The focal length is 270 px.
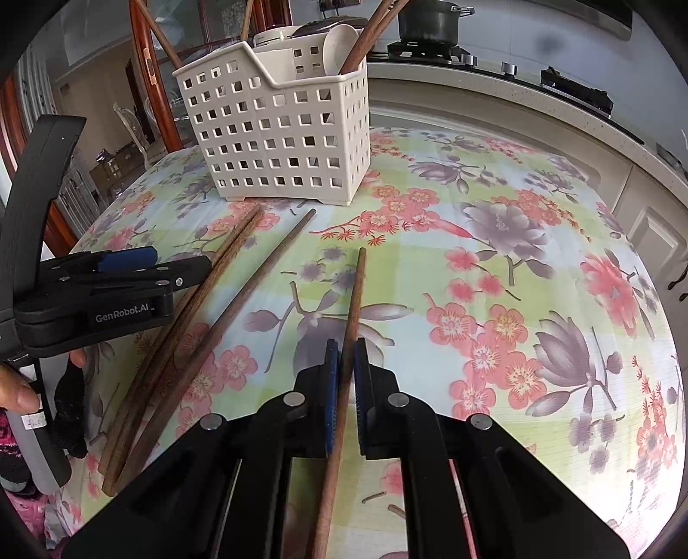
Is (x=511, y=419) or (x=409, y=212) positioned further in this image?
(x=409, y=212)

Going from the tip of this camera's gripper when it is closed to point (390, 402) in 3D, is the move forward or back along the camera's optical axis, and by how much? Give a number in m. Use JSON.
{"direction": "back", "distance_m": 0.057}

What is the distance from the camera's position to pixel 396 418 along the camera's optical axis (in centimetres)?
6.9

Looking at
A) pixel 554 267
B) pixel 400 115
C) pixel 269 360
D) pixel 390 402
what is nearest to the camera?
pixel 390 402

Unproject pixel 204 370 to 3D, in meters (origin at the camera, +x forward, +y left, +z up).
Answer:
(0.131, 0.081, -0.050)

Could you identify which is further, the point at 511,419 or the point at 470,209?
the point at 470,209

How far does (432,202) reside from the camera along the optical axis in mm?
213

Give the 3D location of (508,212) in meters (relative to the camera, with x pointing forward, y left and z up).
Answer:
(0.201, -0.147, 0.064)

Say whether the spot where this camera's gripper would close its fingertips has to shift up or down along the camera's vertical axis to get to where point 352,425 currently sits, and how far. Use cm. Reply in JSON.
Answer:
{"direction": "down", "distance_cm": 2.8}

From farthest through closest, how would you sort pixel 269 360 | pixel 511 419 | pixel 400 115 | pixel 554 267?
pixel 400 115, pixel 554 267, pixel 269 360, pixel 511 419

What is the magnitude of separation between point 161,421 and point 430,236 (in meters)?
0.21

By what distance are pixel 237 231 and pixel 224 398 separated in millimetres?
138

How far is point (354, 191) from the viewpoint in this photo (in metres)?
0.22

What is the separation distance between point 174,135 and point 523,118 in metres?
1.40

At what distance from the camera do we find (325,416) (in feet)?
0.23

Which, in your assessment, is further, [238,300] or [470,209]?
[470,209]

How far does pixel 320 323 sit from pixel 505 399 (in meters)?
0.11

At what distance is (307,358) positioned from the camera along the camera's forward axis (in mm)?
134

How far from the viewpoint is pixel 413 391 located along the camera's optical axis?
0.12m

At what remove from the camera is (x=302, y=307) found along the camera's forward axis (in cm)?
15.5

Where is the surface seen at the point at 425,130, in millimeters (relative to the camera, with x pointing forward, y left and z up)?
(342, -122, 234)

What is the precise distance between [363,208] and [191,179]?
0.888 feet

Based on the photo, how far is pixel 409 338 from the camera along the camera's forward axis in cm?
13.6

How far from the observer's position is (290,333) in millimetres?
144

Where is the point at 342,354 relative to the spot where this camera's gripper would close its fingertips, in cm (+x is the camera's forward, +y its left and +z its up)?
(0.3, 0.3, 0.1)

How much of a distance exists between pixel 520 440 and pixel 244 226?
24.2 centimetres

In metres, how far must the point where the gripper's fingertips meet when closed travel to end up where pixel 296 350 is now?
0.03
